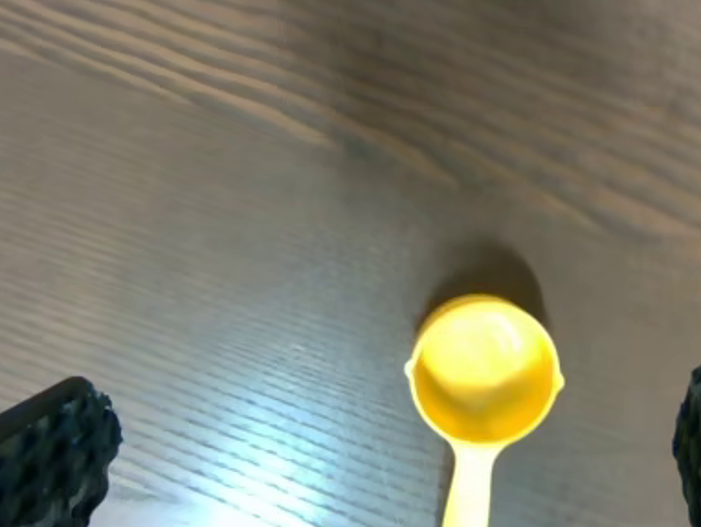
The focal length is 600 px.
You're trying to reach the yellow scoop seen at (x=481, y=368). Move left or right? Right
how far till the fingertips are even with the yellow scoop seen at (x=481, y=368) Around 14.9 centimetres
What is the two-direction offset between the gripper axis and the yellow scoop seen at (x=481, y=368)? Right by 3.9 centimetres, then down by 12.3 centimetres
